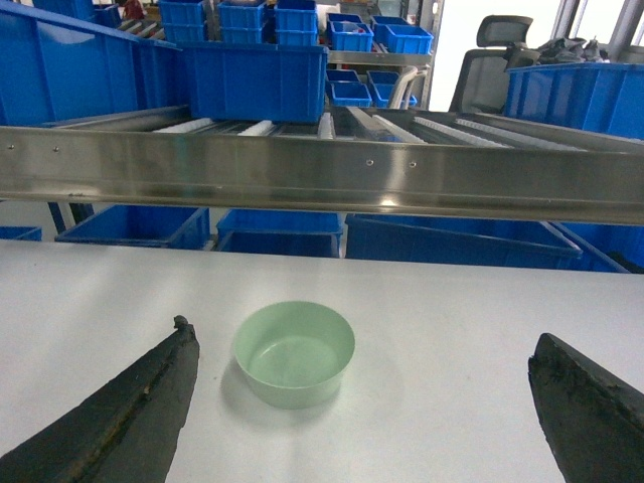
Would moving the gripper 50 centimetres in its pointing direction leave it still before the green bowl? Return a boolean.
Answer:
false
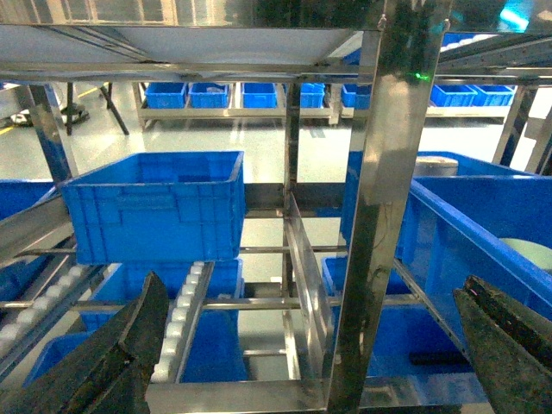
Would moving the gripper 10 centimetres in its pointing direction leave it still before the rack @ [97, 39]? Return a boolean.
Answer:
true
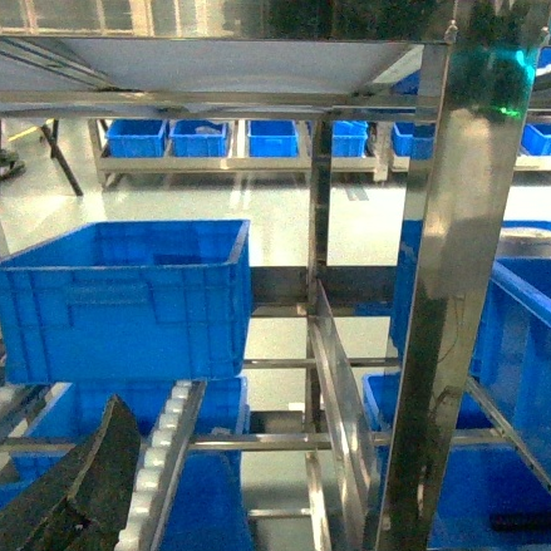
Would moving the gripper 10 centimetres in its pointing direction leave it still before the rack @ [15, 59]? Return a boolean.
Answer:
true
